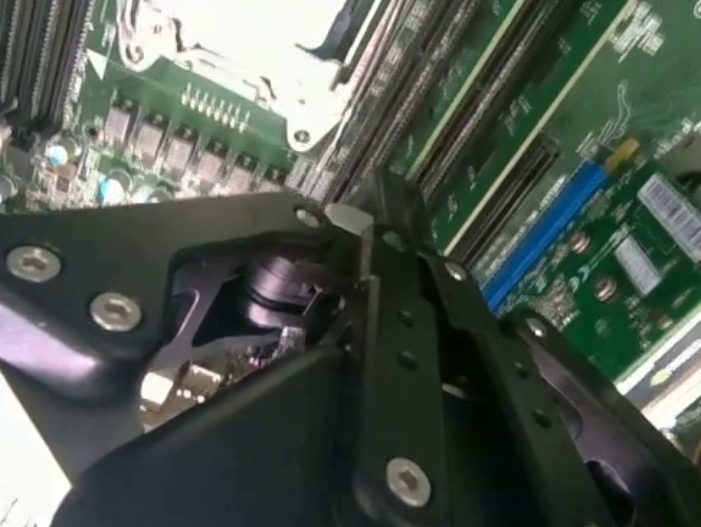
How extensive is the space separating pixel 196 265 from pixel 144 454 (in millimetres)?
38

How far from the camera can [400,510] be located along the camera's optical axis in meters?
0.063

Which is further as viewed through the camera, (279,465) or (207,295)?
(207,295)

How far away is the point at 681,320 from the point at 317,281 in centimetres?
8.1

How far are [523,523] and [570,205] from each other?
12.8 cm

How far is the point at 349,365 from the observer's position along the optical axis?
0.292 feet

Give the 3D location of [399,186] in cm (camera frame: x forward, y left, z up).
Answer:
(15.8, -1.4, 2.1)

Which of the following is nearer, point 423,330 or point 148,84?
point 423,330

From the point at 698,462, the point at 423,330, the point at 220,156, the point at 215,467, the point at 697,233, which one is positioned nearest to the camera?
the point at 215,467

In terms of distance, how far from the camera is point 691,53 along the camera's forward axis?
0.526 feet

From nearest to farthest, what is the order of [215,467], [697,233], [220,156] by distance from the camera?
1. [215,467]
2. [697,233]
3. [220,156]

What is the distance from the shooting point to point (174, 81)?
172mm

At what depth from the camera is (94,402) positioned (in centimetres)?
7.2

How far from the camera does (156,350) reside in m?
0.074

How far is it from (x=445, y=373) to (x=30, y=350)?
0.070m

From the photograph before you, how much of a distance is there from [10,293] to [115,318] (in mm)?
12

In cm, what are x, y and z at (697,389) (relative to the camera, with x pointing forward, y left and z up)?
(21.3, -12.9, -4.7)

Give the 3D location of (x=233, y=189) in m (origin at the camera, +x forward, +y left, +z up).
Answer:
(0.192, 0.039, 0.025)

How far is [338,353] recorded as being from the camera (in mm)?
92

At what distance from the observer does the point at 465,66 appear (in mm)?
164

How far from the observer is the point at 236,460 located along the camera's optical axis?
68mm

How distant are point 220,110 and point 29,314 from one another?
0.402 feet

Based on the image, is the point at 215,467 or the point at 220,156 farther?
the point at 220,156
